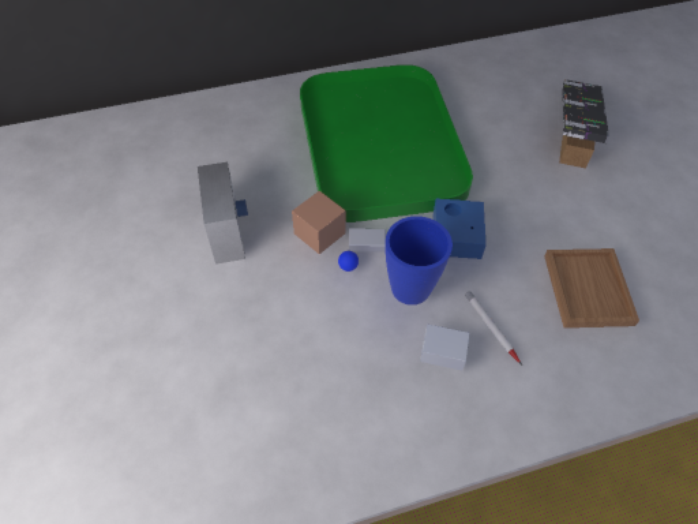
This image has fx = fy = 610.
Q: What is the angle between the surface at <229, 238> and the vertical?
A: 0 degrees.
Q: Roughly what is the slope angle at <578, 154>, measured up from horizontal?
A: 89 degrees.
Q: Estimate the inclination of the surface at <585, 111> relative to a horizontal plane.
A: 17 degrees.
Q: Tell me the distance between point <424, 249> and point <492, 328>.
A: 0.13 m.
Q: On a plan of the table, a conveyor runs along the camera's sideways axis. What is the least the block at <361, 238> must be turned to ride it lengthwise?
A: 1 degree.
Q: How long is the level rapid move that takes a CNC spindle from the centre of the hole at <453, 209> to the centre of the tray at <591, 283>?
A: 0.21 m.
